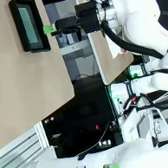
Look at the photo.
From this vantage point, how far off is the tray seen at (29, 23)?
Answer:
Seen from the camera, the tray seen at (29, 23) lies at a depth of 3.2 feet.
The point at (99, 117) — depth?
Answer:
The range from the camera to the point at (99, 117) is 7.0 feet.
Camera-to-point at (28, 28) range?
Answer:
From where the picture was taken, the point at (28, 28) is about 3.2 feet away.
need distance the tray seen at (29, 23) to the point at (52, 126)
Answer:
The distance of the tray seen at (29, 23) from the point at (52, 126) is about 4.6 feet.
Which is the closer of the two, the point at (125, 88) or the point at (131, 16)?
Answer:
Of the two, the point at (125, 88) and the point at (131, 16), the one nearest the camera is the point at (131, 16).
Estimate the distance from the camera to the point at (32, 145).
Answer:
The camera's distance to the point at (32, 145) comes out to 3.6 feet.
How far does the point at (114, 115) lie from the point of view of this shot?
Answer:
The point at (114, 115) sits 6.8 feet from the camera.
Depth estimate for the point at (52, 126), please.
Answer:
From the lens, the point at (52, 126) is about 7.5 feet away.
